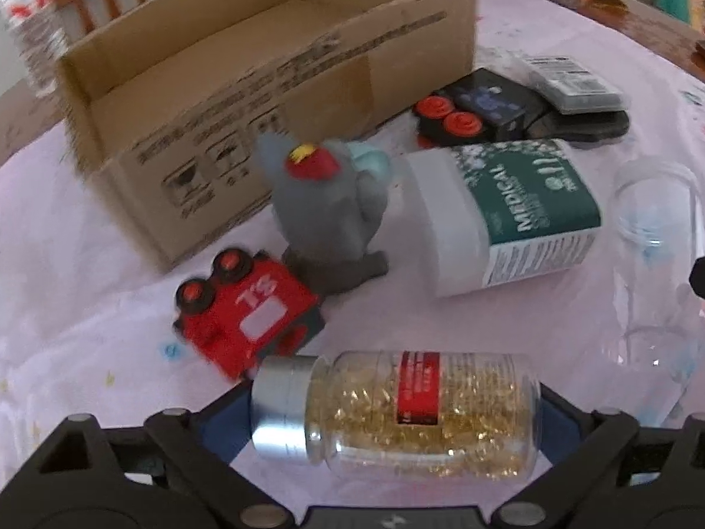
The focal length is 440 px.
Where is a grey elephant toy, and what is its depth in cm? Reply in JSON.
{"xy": [330, 204], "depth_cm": 14.6}
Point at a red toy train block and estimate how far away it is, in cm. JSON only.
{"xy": [245, 313], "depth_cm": 16.4}
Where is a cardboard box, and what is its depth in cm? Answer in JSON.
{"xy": [317, 44], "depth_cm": 18.8}
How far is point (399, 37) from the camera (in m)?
0.22
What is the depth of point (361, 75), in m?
0.22
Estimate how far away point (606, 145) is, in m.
0.25
